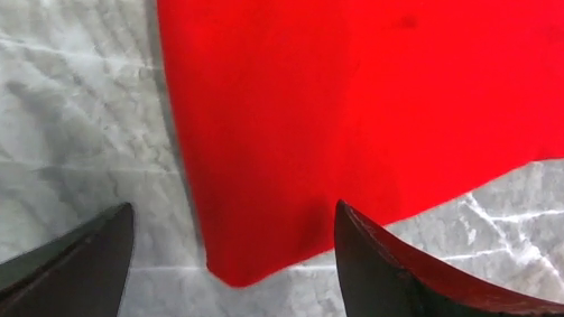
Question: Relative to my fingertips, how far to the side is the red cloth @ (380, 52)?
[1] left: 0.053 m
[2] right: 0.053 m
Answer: [2]

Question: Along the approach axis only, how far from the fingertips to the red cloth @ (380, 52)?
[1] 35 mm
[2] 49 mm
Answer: [2]

